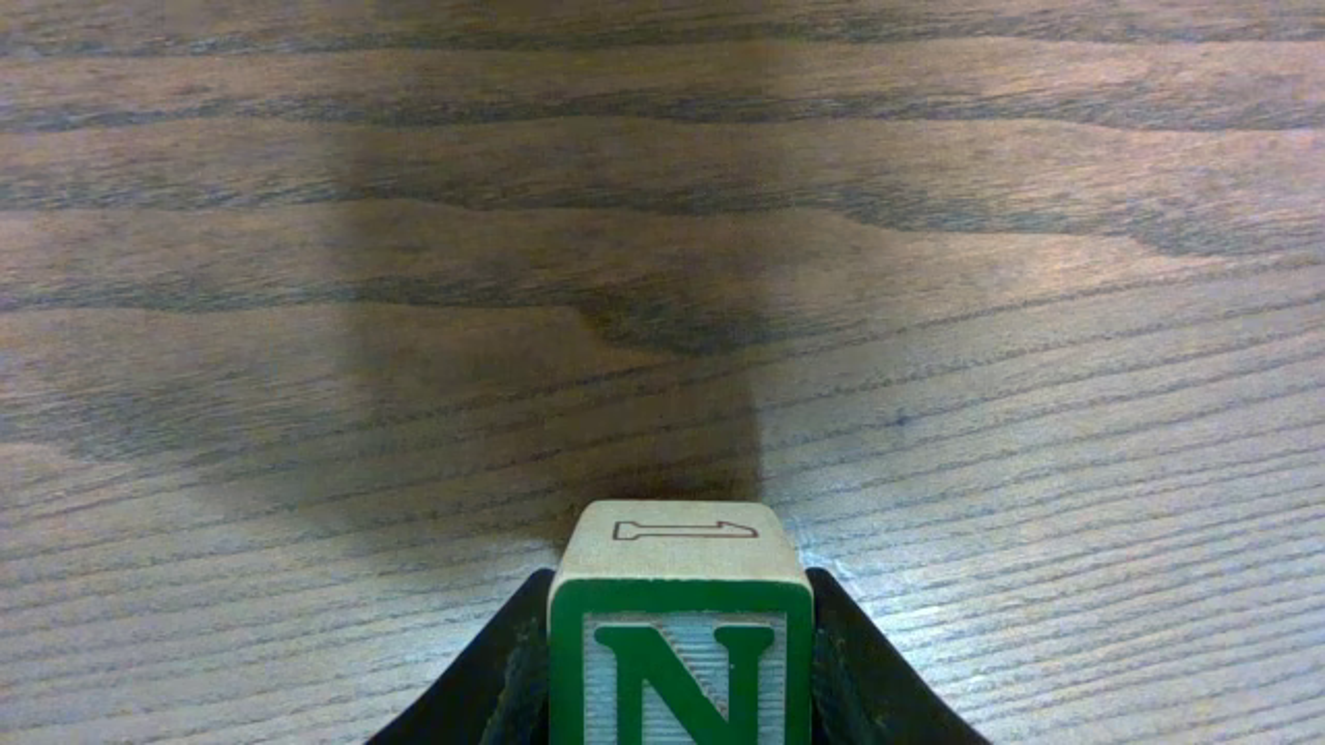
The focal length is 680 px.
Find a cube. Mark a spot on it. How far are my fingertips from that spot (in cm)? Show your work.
Where the fingertips would meet: pixel (660, 611), depth ≈ 9.5 cm
Cube: pixel (678, 601), depth ≈ 7.5 cm
Ahead = object depth − fingertip depth = 7.5 − 9.5 = -2.0 cm
Right of the fingertips ≈ 0.2 cm
Down from the fingertips ≈ -0.8 cm
Distance = √(ahead² + right² + down²) = √((-2.0)² + 0.2² + (-0.8)²) = 2.2 cm
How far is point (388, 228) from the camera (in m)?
0.099
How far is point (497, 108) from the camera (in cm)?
9.8
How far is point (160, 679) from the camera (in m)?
0.107
